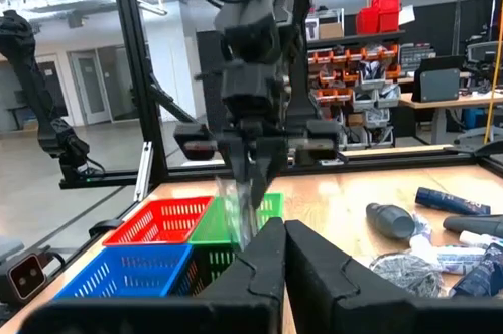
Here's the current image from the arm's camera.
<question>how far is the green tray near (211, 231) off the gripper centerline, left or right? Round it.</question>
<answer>Left by 3in</answer>
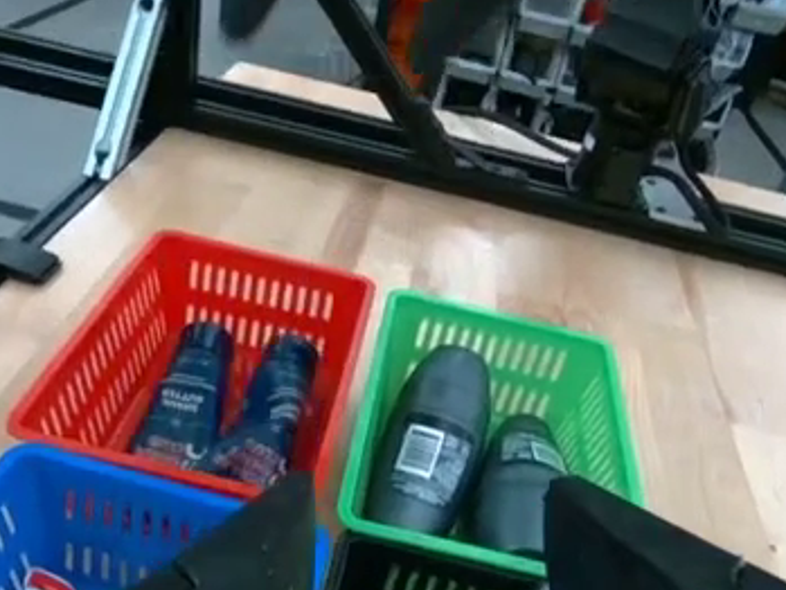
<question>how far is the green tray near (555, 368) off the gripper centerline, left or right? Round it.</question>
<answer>Right by 3in</answer>
